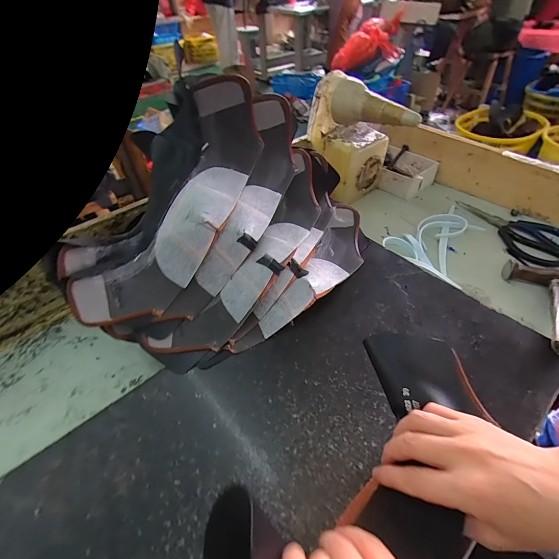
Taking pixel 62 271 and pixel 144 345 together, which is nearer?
pixel 62 271

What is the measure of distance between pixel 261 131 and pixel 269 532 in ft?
1.221

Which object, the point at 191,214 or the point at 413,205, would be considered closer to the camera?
the point at 191,214

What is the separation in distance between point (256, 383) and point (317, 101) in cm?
48.6

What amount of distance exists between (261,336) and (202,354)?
0.072 m

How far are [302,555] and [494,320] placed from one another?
335 mm

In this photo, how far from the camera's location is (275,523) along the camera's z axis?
0.247m

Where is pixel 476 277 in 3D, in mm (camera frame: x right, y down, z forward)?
(299, -3, 458)

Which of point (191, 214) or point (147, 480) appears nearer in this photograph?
point (147, 480)

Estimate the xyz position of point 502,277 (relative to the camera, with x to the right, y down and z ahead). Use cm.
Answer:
(33.6, -0.3, 45.5)

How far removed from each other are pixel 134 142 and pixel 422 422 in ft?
5.648

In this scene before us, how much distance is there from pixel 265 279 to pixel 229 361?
10.3 cm

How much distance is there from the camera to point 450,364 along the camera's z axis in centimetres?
27.5

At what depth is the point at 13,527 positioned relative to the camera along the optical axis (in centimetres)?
25.4

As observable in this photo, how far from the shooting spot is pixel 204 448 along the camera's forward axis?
288mm

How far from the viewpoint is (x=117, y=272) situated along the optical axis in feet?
1.084

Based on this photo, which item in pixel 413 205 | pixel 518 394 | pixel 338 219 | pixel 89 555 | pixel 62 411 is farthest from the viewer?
pixel 413 205

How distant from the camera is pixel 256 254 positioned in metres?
0.364

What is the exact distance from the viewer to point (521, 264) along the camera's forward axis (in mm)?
447

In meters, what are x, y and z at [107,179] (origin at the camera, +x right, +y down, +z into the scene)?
(-0.639, -0.371, 1.125)

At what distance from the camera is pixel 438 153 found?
61.4cm

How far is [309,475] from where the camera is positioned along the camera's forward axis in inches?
10.60

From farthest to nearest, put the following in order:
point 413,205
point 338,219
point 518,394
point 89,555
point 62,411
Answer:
point 413,205 > point 338,219 > point 62,411 > point 518,394 > point 89,555
